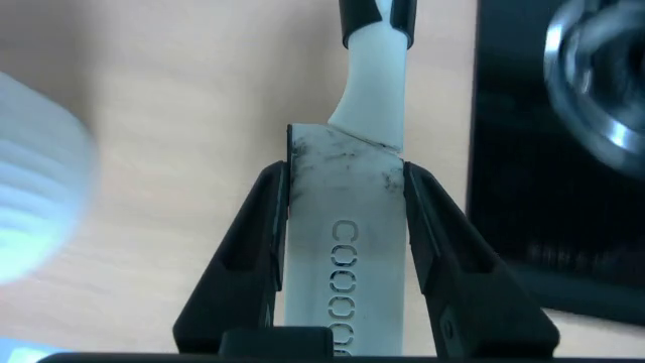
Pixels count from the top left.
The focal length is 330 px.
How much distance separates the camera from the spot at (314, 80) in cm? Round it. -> Roughly 34 cm from the viewpoint.
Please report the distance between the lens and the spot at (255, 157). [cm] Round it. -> Roughly 31 cm.
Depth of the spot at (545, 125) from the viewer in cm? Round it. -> 33 cm, roughly.
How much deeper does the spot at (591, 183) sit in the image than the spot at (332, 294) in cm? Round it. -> The spot at (591, 183) is farther by 20 cm.
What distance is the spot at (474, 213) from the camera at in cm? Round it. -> Roughly 30 cm.
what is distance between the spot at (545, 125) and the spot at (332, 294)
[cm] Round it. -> It's about 32 cm.
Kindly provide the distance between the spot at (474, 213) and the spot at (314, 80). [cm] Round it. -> It's about 20 cm.
